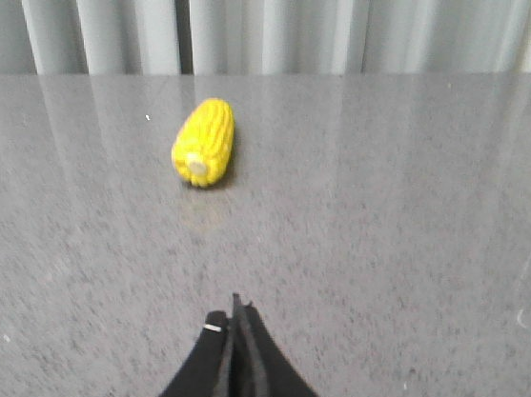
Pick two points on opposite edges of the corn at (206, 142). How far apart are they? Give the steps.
True size ≈ 5.1 cm
Opposite edges: (179, 133), (230, 150)
Size in the image = √((230 - 179)² + (150 - 133)²) = 54 px
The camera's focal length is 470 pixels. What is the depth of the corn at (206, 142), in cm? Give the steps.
Distance = focal length × true size / size in the image = 470 × 5.1 / 54 = 44.4 cm
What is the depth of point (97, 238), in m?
0.366
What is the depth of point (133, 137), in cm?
54.5
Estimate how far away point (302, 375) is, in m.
0.251
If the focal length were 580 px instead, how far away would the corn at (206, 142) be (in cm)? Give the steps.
Distance = focal length × true size / size in the image = 580 × 5.1 / 54 = 54.8 cm
